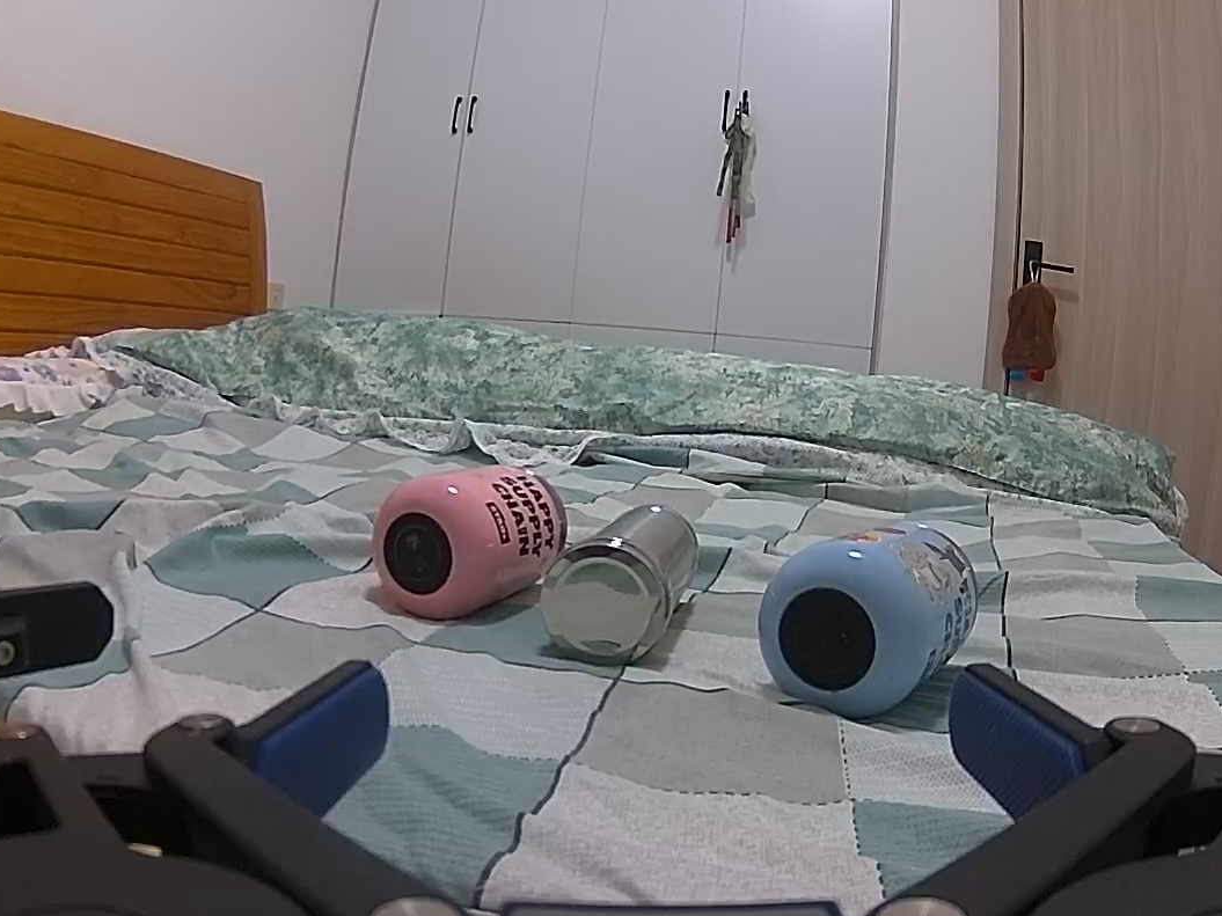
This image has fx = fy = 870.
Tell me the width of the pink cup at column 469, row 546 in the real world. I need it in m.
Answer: The pink cup at column 469, row 546: about 0.077 m.
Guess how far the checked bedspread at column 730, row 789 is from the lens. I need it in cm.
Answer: Looks like 27.6 cm.
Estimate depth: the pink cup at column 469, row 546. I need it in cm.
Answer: 45.3 cm from the camera.
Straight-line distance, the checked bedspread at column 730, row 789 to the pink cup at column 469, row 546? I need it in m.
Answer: That's roughly 0.228 m.
